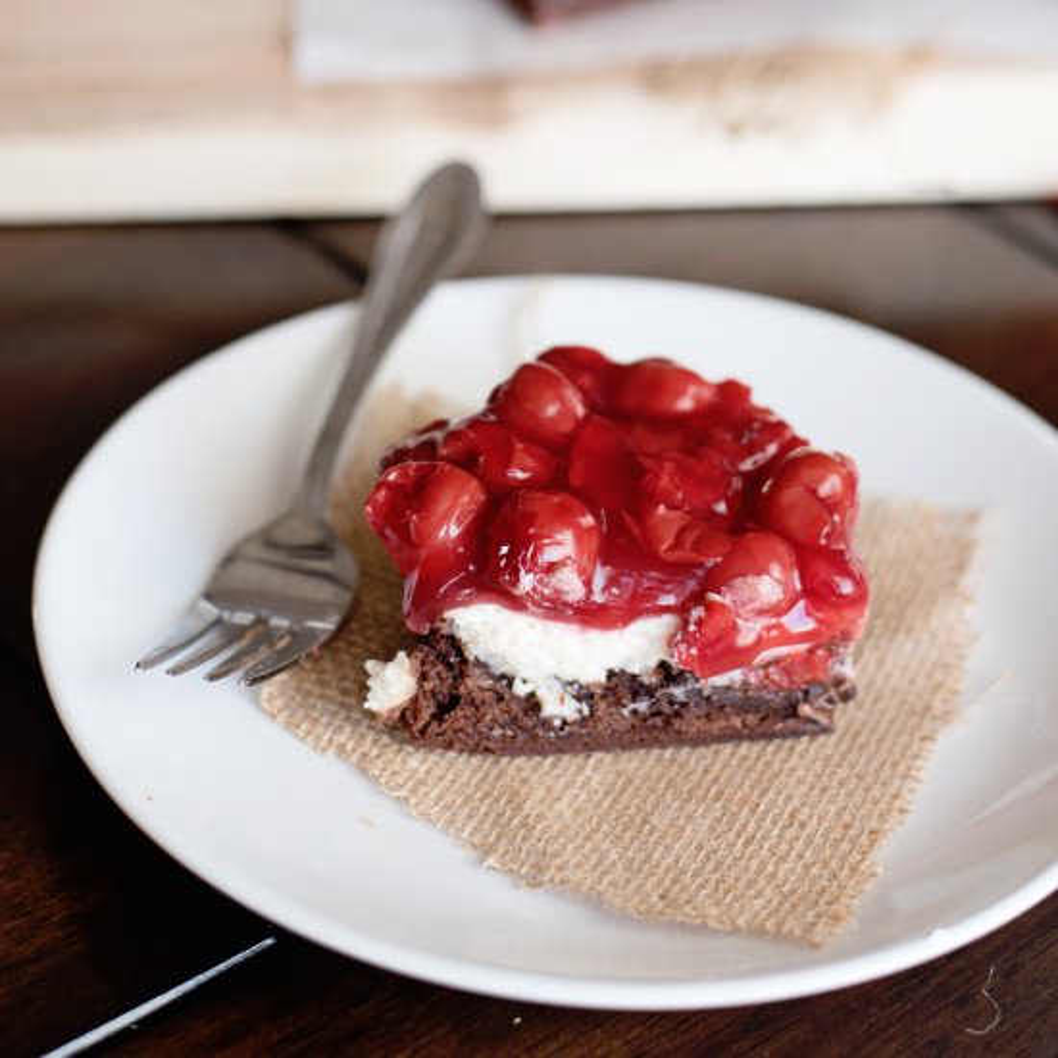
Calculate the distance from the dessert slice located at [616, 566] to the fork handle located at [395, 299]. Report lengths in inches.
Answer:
4.5in
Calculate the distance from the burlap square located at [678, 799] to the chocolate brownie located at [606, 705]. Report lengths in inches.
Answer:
0.8in
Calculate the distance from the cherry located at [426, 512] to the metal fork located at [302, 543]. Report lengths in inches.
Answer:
1.6in
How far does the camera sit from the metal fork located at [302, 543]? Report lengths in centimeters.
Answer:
37.3cm
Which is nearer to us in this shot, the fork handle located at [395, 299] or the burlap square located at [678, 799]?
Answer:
the burlap square
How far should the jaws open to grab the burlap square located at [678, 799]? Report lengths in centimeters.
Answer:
9.9cm
